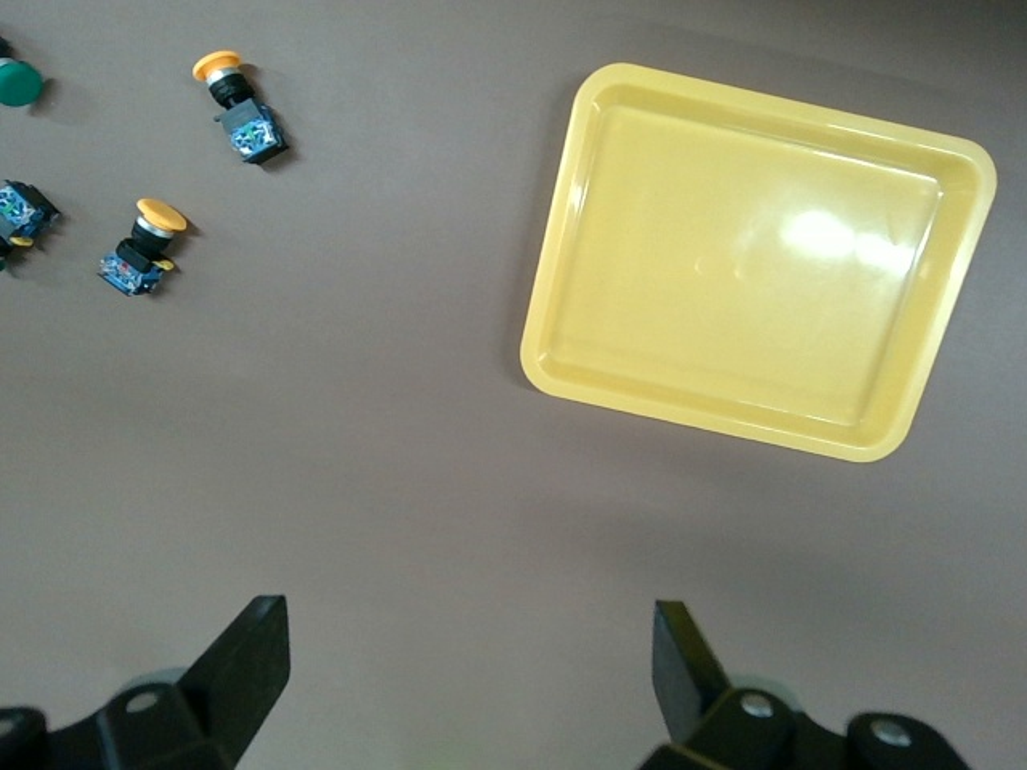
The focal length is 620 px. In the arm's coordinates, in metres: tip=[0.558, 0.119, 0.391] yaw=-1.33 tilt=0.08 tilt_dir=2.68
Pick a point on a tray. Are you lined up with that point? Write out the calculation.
Tray: pixel (755, 263)
Where the gripper would land: (525, 375)
Gap right in the picture ≈ 0.195 m
Gap up in the picture ≈ 0.095 m
Picture right, in the arm's axes = (cos(yaw), sin(yaw)) = (cos(-1.33), sin(-1.33)) = (0.238, -0.971)
Picture up, in the arm's axes = (-sin(yaw), cos(yaw)) = (0.971, 0.238)
Move = gap right * picture right + gap up * picture up = 0.195 * (0.238, -0.971) + 0.095 * (0.971, 0.238) = (0.139, -0.167) m
Goal = tip + move = (0.558, 0.119) + (0.139, -0.167) = (0.697, -0.048) m
Distance to move = sqrt(0.139^2 + (-0.167)^2) = 0.217 m
Lined up (within 0.02 m)? 0.217 >= 0.02, so no
